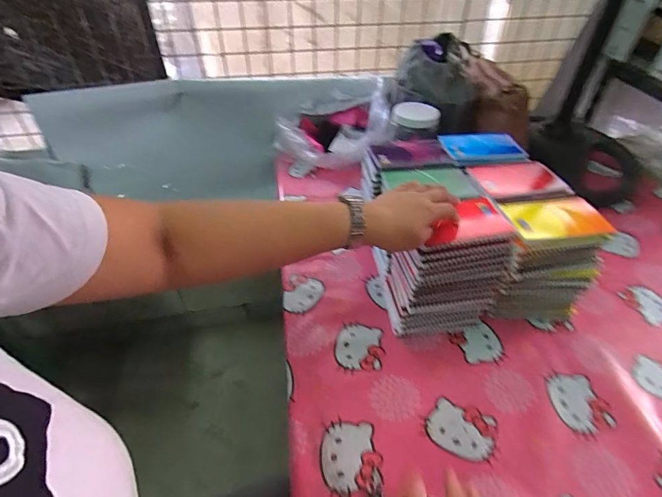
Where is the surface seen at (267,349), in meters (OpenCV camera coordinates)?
(-0.215, 0.345, 1.341)

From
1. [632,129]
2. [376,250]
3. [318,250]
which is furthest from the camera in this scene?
[632,129]

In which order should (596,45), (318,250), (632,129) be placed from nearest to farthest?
(318,250), (596,45), (632,129)

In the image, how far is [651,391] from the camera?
1.732 feet

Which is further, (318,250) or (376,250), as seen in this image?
(376,250)

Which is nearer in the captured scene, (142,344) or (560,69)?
(560,69)

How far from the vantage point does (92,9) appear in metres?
0.84

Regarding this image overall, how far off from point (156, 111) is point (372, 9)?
583mm

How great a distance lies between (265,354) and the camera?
1.33m

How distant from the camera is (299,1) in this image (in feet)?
2.90

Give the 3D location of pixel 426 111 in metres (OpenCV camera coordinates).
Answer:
(0.210, -0.298, 0.845)

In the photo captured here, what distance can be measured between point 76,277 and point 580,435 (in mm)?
584

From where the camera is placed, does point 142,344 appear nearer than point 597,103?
No

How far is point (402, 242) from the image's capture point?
0.45 metres

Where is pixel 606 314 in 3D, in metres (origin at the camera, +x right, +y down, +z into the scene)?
(0.449, 0.108, 0.625)

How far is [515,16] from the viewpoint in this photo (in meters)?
0.99

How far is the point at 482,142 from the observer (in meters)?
0.70

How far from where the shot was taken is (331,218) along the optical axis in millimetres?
424

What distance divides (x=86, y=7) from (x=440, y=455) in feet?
3.50

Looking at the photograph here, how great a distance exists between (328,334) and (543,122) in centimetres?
79.0

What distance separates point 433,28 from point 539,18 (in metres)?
0.28

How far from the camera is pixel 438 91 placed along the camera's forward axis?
0.85 m

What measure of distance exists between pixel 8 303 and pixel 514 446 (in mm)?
537
